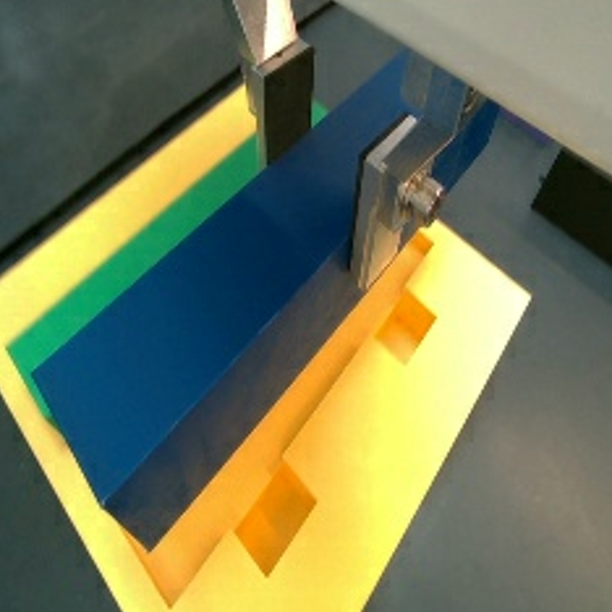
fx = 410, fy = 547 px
1. Determine whether point (74, 239) or point (153, 1) is closer to the camera.
point (74, 239)
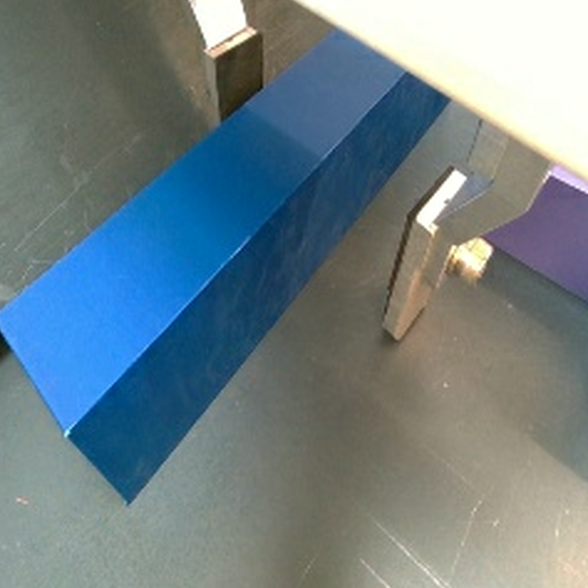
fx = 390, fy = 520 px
2. Determine whether point (338, 584) or point (499, 234) is closer to the camera.
point (338, 584)
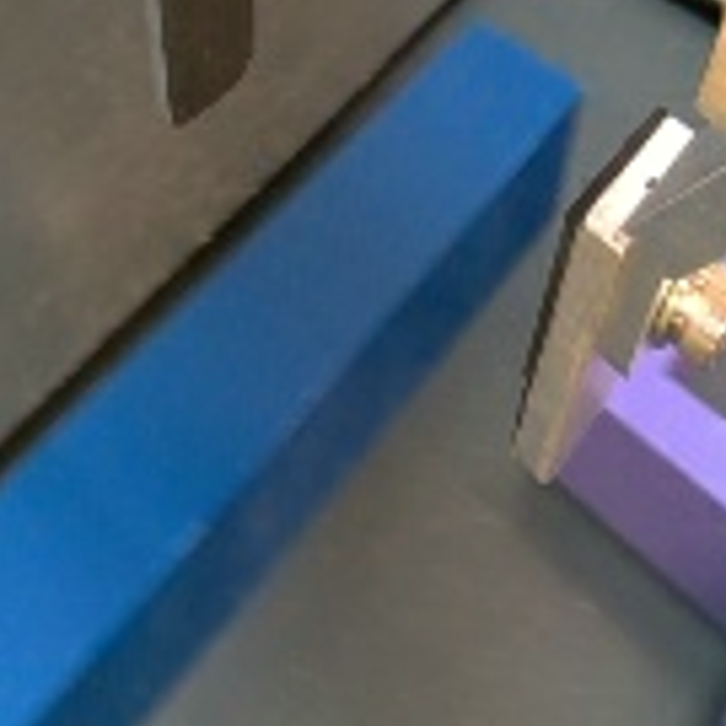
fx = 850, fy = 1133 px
3. Determine whether point (631, 492) or point (185, 497) is closer to the camera.
point (185, 497)
